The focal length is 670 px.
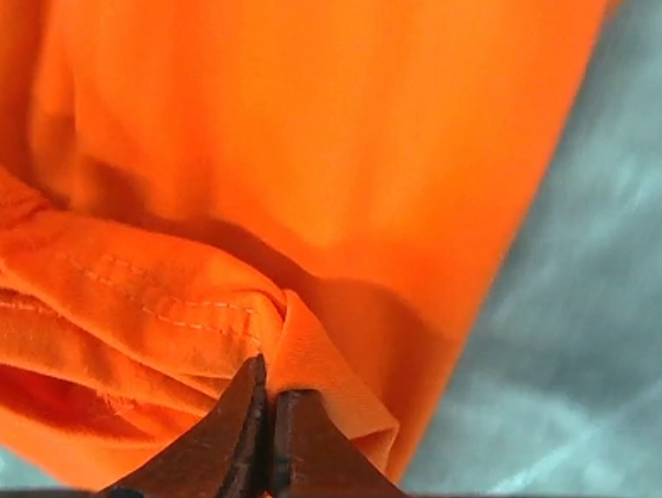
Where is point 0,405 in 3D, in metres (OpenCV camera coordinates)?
(-0.090, 0.042, 0.174)

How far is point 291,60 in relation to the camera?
0.147 meters

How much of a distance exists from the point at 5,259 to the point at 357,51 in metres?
0.090

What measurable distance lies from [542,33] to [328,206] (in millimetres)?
57

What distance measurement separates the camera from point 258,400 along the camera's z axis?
0.113 meters

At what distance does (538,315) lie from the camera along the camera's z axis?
16.2 centimetres

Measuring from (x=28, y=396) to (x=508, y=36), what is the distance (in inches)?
5.81

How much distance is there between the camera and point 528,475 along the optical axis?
0.591ft

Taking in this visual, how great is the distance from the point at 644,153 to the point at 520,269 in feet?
0.118

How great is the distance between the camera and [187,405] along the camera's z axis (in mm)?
152

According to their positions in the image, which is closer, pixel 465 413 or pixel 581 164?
pixel 581 164

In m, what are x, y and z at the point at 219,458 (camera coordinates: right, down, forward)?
(-0.015, 0.028, 0.087)

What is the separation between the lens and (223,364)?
0.480 ft

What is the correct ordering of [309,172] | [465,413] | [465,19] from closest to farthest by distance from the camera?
[465,19], [309,172], [465,413]

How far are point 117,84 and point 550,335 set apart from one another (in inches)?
4.70

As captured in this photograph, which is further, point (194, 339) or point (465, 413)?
point (465, 413)

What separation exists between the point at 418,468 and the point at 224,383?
7.2cm

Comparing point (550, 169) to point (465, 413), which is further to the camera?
point (465, 413)

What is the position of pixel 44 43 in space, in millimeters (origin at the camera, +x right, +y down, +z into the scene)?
(-70, -50, 163)

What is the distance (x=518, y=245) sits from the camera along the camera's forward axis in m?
0.157

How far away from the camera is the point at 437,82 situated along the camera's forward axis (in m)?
0.139

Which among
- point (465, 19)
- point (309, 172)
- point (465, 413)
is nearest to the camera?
point (465, 19)

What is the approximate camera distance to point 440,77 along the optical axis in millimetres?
139
